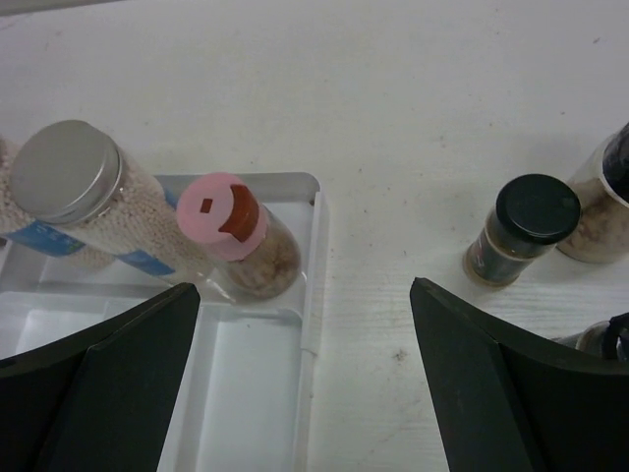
Taken left-right from the claw, the white-lidded jar near [75, 181] is located 5 inches to the left.
Distance from the claw tips to the pink-capped bottle is estimated at 4 inches.
Measured from the fingertips, the wider black-lidded jar near [536, 213] is 5 inches away.
The gap between the jaw tips and the white tray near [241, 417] is about 7 inches.
